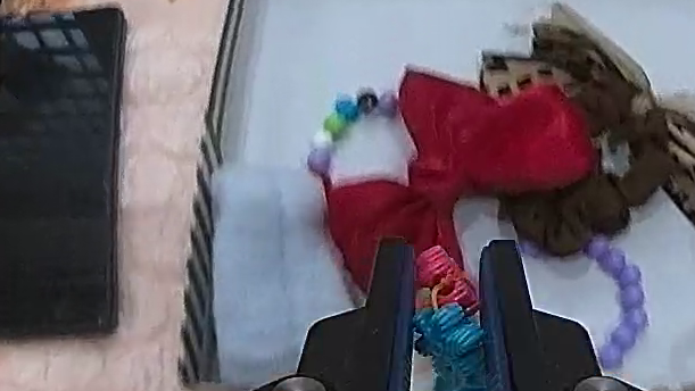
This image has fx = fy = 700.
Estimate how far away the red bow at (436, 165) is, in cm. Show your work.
Real span ~ 10.3 cm
Edge pixels: (332, 239), (551, 85)
Span in pixels = sqrt((551 - 332)**2 + (239 - 85)**2) = 268 px
Distance = focal length * real span / span in pixels = 700 * 10.3 / 268 = 26.9 cm
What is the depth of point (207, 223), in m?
0.241
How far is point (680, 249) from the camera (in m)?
0.279
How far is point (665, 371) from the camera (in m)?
0.252
